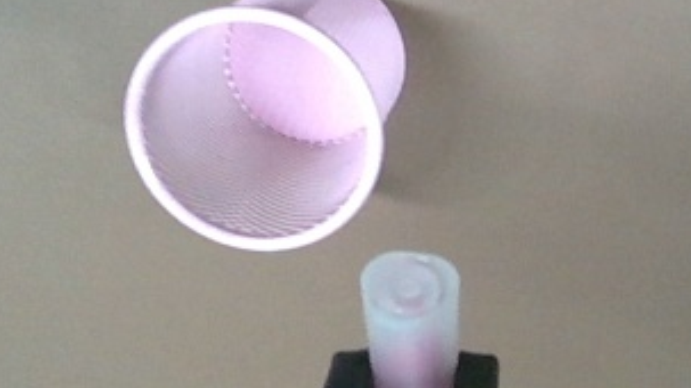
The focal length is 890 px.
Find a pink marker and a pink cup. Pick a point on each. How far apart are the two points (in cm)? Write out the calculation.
Pink marker: at (411, 291), depth: about 13.7 cm
Pink cup: at (261, 99), depth: about 39.9 cm
Gap in the image plane: about 9.0 cm
Depth gap = 39.9 - 13.7 = 26.2 cm
Straight-line distance = sqrt(gap in the image plane^2 + depth gap^2) = sqrt(9.0^2 + 26.2^2) = 27.7 cm
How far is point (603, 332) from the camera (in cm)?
43.4
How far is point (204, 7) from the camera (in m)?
0.392
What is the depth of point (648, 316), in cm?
43.0
